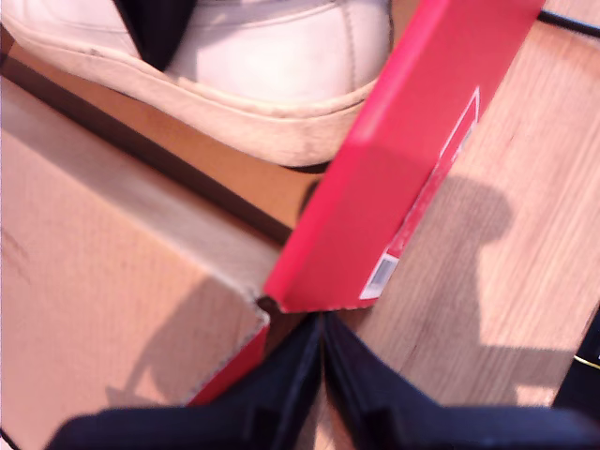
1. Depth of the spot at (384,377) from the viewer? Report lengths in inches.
3.5 in
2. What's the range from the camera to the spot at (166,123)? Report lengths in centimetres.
25.3 cm
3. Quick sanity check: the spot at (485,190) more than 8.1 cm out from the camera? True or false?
true
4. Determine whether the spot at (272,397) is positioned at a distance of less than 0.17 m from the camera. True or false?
true
